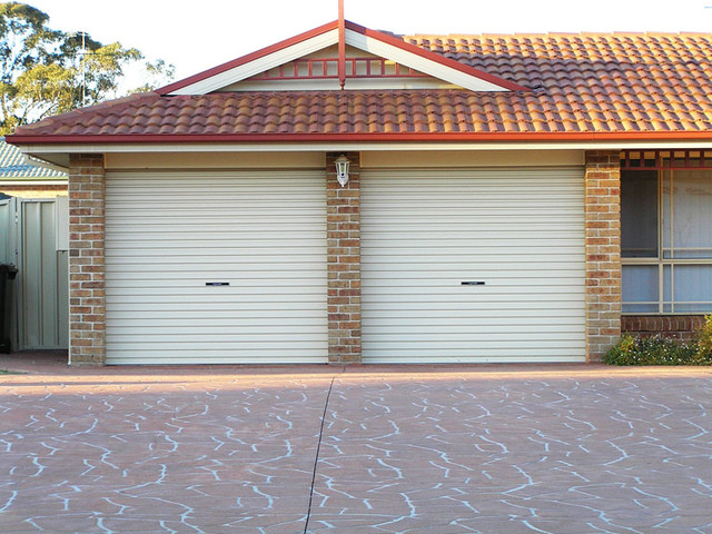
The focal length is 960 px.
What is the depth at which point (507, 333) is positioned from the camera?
43.8 ft

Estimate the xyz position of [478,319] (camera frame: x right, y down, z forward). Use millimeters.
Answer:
(1705, 733, 13336)

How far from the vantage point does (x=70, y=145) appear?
1260cm

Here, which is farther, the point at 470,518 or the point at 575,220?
the point at 575,220

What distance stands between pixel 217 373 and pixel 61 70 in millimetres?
36684

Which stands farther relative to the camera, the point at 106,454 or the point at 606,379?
the point at 606,379

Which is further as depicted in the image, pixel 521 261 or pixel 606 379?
pixel 521 261

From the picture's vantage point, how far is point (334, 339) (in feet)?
42.8

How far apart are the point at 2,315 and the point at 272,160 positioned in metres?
5.31

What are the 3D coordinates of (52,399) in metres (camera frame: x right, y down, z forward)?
(-3.18, 1.39, 10.09)

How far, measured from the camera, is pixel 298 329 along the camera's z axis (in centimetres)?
1328

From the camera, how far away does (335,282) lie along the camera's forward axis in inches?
512

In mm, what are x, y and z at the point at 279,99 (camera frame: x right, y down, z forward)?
(-1095, -2405, 13812)

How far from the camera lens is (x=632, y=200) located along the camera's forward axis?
561 inches

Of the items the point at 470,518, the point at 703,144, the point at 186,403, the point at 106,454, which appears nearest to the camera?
the point at 470,518

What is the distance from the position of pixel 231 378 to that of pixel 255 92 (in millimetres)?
4587

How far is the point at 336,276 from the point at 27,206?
5.96 meters

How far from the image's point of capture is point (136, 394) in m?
10.5

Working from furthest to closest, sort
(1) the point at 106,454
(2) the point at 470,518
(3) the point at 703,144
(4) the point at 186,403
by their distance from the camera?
1. (3) the point at 703,144
2. (4) the point at 186,403
3. (1) the point at 106,454
4. (2) the point at 470,518

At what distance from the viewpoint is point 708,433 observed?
822 centimetres

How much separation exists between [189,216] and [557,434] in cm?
683

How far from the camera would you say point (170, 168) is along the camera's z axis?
13.3 metres

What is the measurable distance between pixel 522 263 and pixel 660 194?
8.35ft
